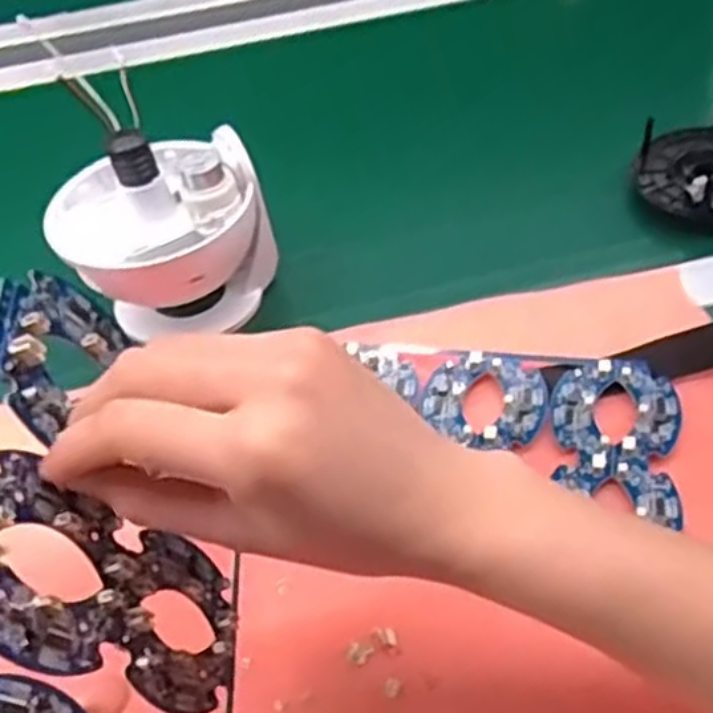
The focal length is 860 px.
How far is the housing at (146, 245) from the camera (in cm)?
52.7
